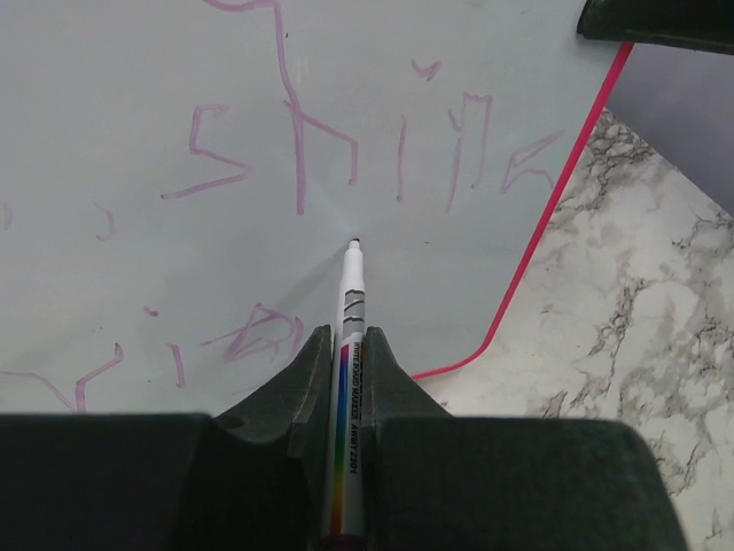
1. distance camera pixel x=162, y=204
About 15.1 cm.
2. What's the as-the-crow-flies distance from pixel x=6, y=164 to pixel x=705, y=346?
49.3 cm or so.
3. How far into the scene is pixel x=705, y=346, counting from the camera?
About 39.6 cm.
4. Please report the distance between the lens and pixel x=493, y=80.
About 16.1 cm from the camera.
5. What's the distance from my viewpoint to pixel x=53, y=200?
Depth: 13.8 cm.
